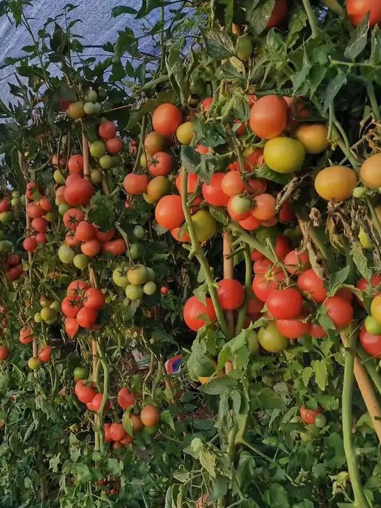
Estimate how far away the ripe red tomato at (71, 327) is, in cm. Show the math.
Opposite edges: (72, 317), (72, 338)
True size ≈ 5.4 cm
Apparent size = 338 − 317 = 21 px
Focal length ≈ 420 px
Depth = focal length × true size / apparent size = 420 × 5.4 / 21 = 108.0 cm
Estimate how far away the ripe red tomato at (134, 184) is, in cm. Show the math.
Opposite edges: (122, 183), (148, 183)
True size ≈ 4.8 cm
Apparent size = 148 − 122 = 26 px
Depth = focal length × true size / apparent size = 420 × 4.8 / 26 = 77.5 cm
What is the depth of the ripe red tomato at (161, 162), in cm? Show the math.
Opposite edges: (147, 165), (173, 165)
True size ≈ 4.5 cm
Apparent size = 173 − 147 = 26 px
Depth = focal length × true size / apparent size = 420 × 4.5 / 26 = 72.7 cm
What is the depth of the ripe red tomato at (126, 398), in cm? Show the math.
Opposite edges: (124, 387), (124, 410)
True size ≈ 6.0 cm
Apparent size = 410 − 387 = 23 px
Depth = focal length × true size / apparent size = 420 × 6.0 / 23 = 109.6 cm
